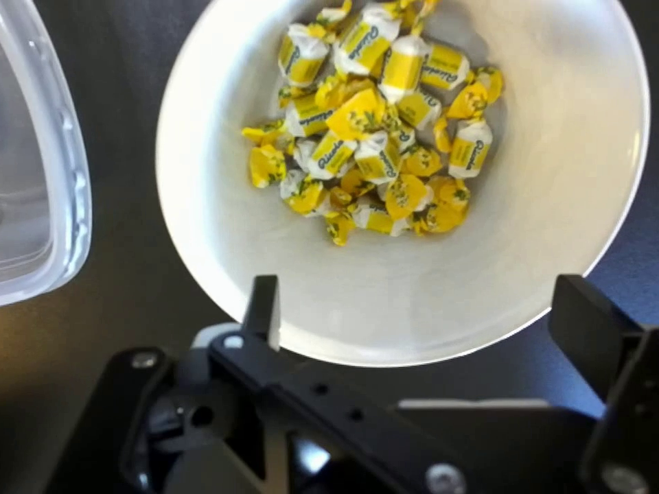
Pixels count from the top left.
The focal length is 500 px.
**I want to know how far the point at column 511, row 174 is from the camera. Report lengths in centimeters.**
roughly 21.9cm

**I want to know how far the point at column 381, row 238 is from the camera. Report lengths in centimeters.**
roughly 24.9cm

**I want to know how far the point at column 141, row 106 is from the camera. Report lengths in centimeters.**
roughly 23.4cm

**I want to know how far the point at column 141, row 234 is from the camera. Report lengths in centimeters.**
roughly 26.9cm

